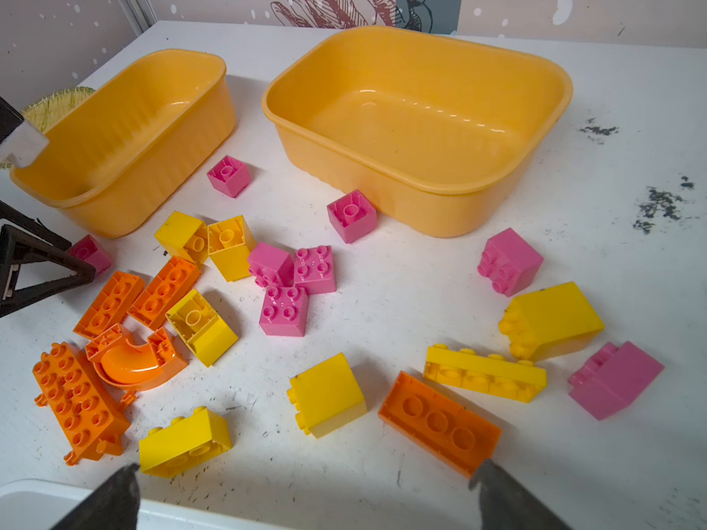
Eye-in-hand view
Looking at the image, how far left or right of the fingertips is the yellow block? Answer in centimeters.
7.6 cm left

Suppose you drive the end effector forward by 4 cm. Would you still come up short of the yellow block? Return a boolean.
true

